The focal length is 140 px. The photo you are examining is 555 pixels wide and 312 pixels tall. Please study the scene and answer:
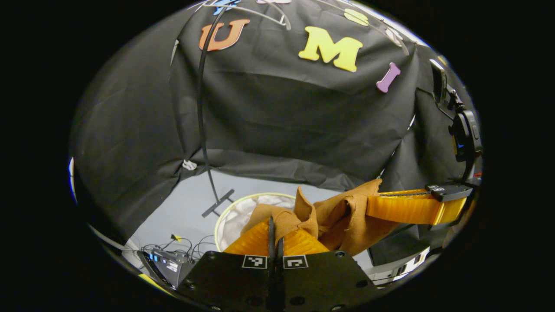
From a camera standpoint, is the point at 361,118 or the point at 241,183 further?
the point at 241,183

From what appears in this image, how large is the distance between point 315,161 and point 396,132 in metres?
0.64

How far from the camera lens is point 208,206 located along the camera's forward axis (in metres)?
0.85

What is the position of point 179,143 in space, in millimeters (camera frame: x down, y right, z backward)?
(-121, -695, -777)

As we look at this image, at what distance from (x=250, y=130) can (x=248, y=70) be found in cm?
40.7

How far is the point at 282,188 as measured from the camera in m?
1.05

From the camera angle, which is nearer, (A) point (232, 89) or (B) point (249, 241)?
(B) point (249, 241)

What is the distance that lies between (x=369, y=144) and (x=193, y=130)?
1.17 metres

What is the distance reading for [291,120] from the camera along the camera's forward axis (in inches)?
30.00

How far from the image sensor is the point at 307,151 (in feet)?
3.04

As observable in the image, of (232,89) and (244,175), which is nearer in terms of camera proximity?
(232,89)

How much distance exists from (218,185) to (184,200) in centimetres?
32.4

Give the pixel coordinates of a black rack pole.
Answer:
(200,108)

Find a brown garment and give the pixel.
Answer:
(342, 215)

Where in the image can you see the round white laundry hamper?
(234,216)

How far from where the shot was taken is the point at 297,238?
3.84 inches

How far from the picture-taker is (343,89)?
0.60m

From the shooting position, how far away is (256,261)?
0.199ft

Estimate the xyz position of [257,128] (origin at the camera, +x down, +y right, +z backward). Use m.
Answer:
(-0.207, -0.138, -0.810)

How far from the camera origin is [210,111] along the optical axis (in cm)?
71.6
